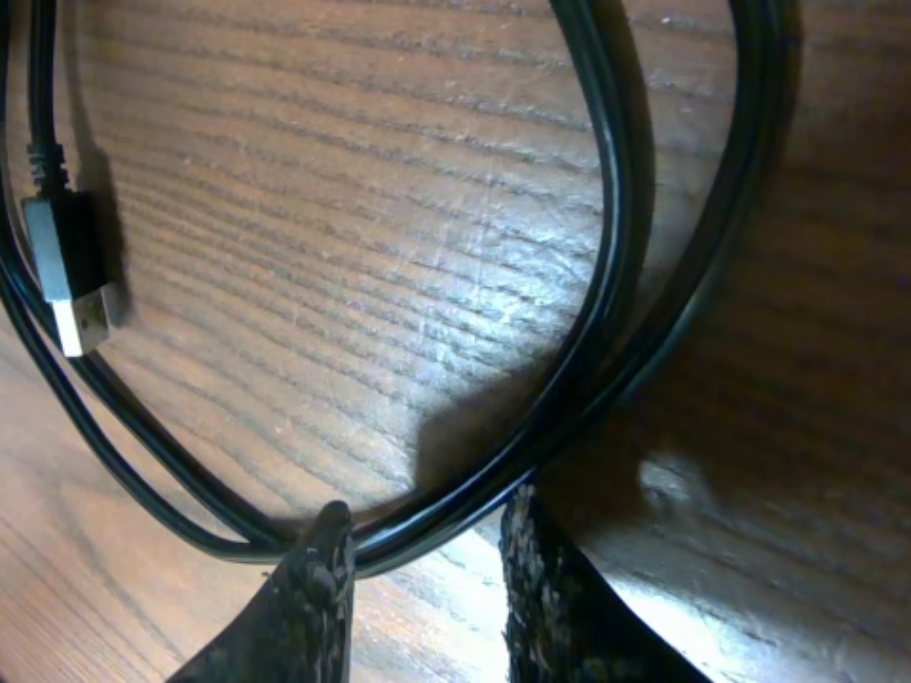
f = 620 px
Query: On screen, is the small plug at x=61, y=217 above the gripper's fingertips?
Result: yes
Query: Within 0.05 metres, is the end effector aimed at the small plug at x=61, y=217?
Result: no
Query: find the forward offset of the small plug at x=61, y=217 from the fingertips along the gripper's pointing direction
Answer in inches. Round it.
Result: 2 inches
